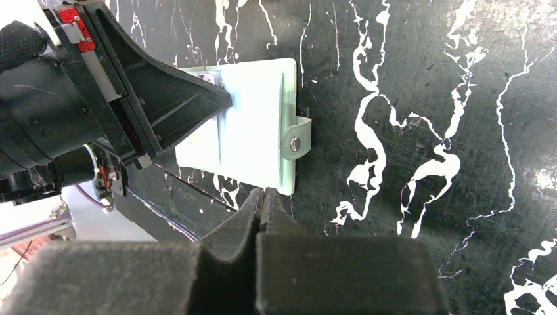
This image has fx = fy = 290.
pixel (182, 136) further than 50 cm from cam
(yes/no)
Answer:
no
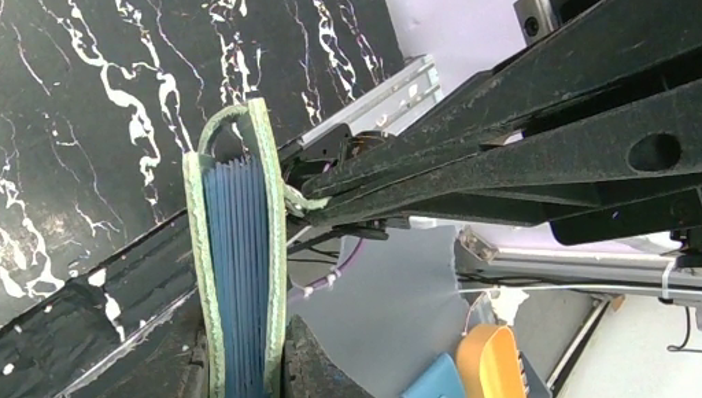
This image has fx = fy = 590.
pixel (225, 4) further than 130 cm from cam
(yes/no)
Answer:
no
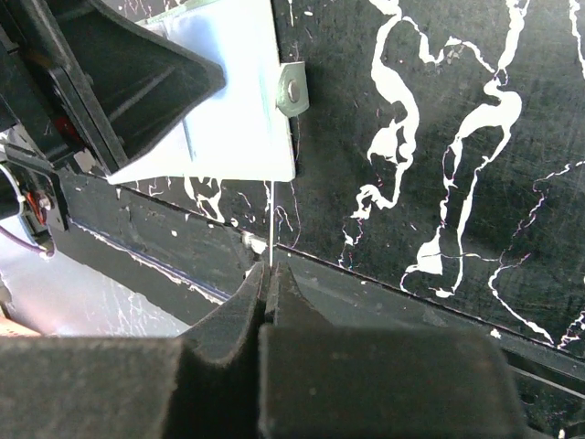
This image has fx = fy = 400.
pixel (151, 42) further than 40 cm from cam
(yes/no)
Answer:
no
